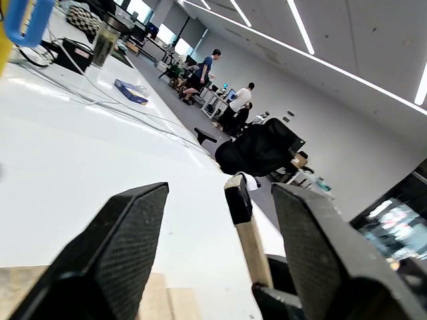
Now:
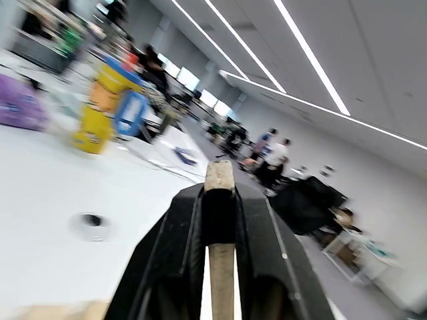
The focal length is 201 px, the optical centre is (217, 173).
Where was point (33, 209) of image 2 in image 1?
out of view
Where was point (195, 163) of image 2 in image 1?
[145, 101]
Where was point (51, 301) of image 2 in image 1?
out of view
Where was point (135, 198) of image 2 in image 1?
[51, 136]
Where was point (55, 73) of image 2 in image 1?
out of view
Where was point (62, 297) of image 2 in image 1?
out of view
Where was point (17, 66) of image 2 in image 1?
out of view
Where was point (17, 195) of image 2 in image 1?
out of view
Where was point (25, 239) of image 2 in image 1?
out of view
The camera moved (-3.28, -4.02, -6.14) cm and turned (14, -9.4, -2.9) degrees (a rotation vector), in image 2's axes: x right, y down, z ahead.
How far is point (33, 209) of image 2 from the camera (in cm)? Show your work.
Match in image 1: out of view, so can't triangulate
Depth by eye ≈ 27.5 cm
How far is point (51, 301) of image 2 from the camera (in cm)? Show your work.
Match in image 1: out of view, so can't triangulate
Depth by eye ≈ 20.4 cm
